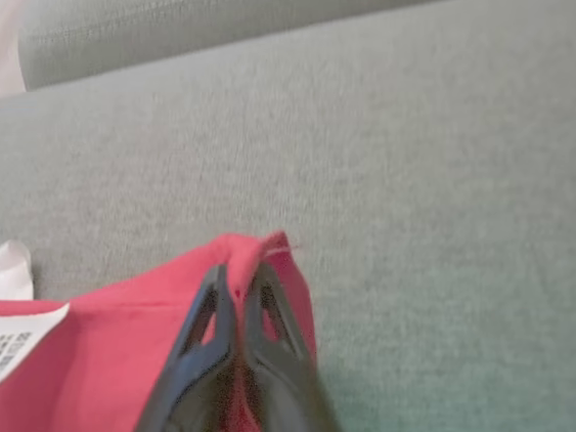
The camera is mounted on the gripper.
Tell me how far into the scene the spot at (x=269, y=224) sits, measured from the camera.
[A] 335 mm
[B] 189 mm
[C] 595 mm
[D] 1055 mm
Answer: [B] 189 mm
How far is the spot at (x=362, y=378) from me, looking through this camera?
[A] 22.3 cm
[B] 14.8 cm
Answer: [B] 14.8 cm
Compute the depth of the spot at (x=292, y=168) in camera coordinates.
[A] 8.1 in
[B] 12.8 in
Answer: [A] 8.1 in
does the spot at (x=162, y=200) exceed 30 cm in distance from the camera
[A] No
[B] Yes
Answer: [A] No
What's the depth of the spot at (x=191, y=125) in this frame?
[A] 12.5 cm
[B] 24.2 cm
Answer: [B] 24.2 cm
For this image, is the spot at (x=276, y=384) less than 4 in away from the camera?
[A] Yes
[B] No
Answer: [A] Yes
